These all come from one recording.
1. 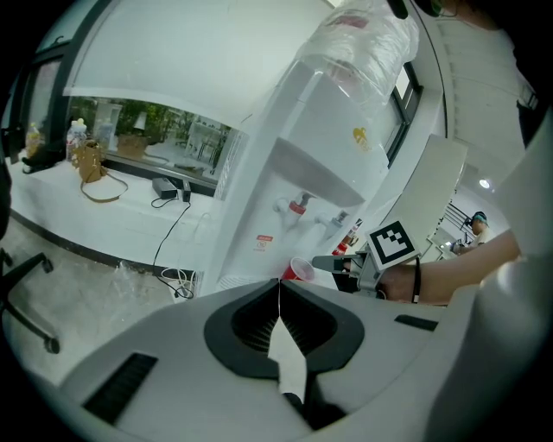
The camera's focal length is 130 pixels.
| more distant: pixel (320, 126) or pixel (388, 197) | pixel (388, 197) |
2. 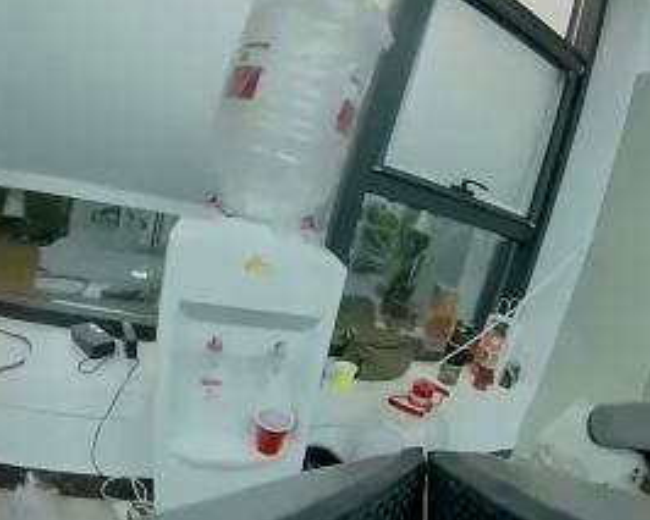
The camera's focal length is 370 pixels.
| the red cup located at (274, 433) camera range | 0.674 m |
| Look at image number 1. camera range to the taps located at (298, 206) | 0.181 m |
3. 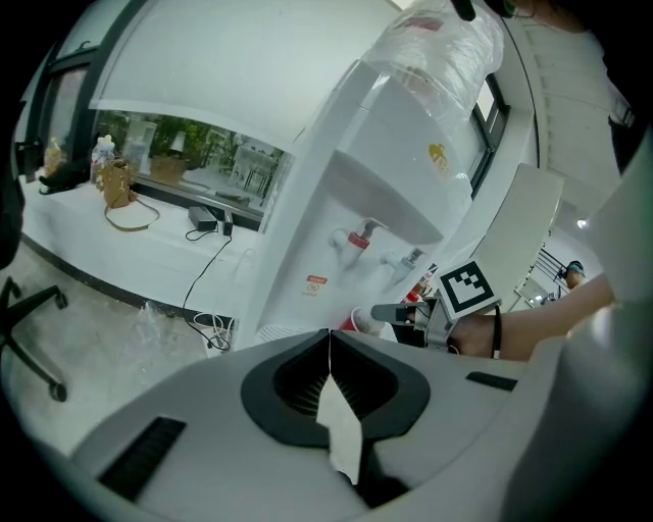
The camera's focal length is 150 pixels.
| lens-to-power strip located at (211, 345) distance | 0.486 m |
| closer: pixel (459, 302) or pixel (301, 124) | pixel (459, 302) |
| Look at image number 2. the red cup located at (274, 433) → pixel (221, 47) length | 1.078 m |
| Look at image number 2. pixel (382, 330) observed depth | 1.310 m |
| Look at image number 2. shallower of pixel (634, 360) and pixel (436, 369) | pixel (634, 360) |
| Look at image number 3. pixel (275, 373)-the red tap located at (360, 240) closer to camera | pixel (275, 373) |
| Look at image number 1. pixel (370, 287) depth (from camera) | 0.162 m |
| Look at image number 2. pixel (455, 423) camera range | 1.240 m |
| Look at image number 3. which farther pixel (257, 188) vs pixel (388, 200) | pixel (257, 188) |
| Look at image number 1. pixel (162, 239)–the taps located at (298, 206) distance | 0.560 m |
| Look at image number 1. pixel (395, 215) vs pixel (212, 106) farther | pixel (395, 215) |
